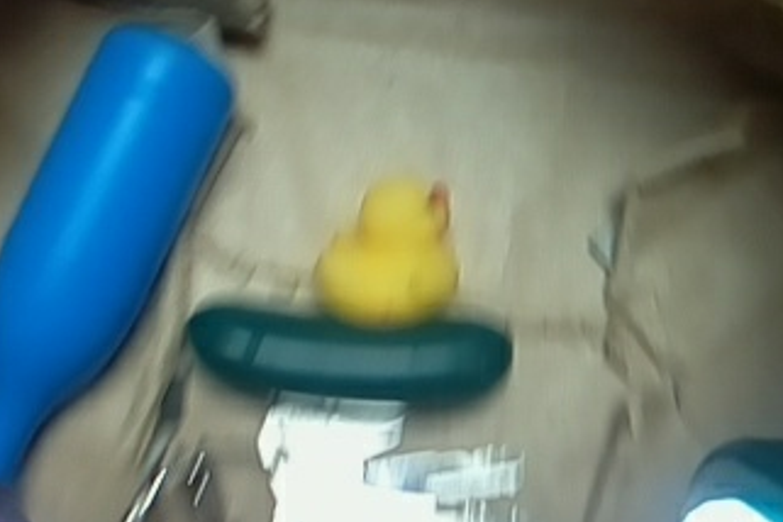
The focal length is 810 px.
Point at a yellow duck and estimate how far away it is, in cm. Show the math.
Pixel: (389, 271)
Edge pixels: (386, 181), (386, 325)
Size in pixels = 325 − 181 = 144 px
Physical size ≈ 3.3 cm
Depth = focal length × physical size ÷ size in pixels = 810 × 3.3 ÷ 144 = 18.6 cm
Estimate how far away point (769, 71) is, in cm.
19.8
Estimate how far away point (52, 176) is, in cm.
16.9
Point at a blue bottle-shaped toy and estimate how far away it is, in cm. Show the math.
Pixel: (132, 150)
Edge pixels: (11, 229), (150, 295)
Size in pixels = √((150 − 11)² + (295 − 229)²) = 154 px
Physical size ≈ 3.3 cm
Depth = focal length × physical size ÷ size in pixels = 810 × 3.3 ÷ 154 = 17.4 cm
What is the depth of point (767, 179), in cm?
19.6
